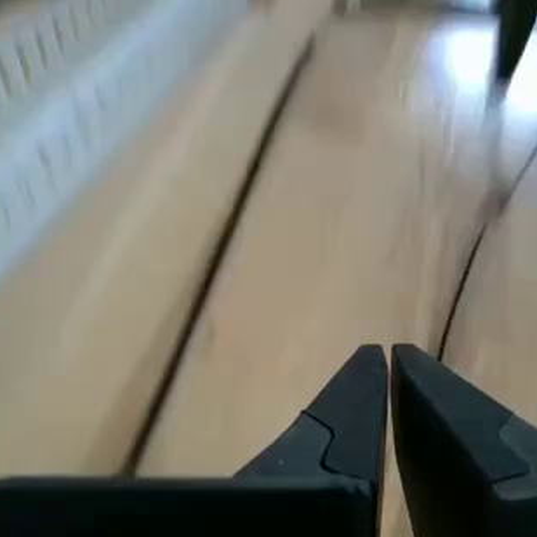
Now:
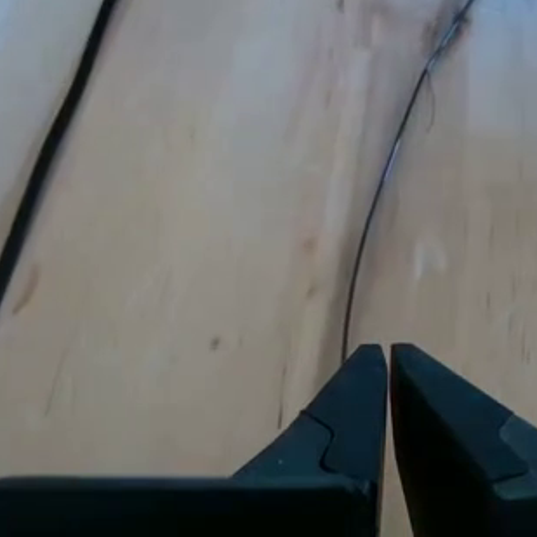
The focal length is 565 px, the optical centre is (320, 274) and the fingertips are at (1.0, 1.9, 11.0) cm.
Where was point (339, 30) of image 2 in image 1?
[422, 195]
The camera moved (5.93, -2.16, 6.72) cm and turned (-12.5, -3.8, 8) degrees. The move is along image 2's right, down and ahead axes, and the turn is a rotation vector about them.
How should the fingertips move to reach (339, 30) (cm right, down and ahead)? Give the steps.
In image 1: (422, 195)
Lens distortion: small
Corrected for the turn = (422, 195) rotated by (12.5, 3.8, -8) degrees = (447, 44)
Shift in x = 447 − 339 = 108 px
Pixels from centre = 447 − 320 = 127 px
Depth = (focal length × move right − pixels from centre × move ahead) ÷ shift = (565 × 5.93 − 127 × 6.72) ÷ 108 = (3350.45 − 853.44) ÷ 108 = 2497.01 ÷ 108 = 23.1 cm
Right of the camera = (x − centre x) × depth ÷ focal length = (339 − 320) × 23.1 ÷ 565 = 0.8 cm
Down from the camera = (y − centre y) × depth ÷ focal length = (30 − 274) × 23.1 ÷ 565 = -10.0 cm
From the fingertips = (right, down, depth) − fingertips = (0.8, -10.0, 23.1) − (1.0, 1.9, 11.0) = (-0.2, -11.9, 12.1) cm
Between the fingers? no
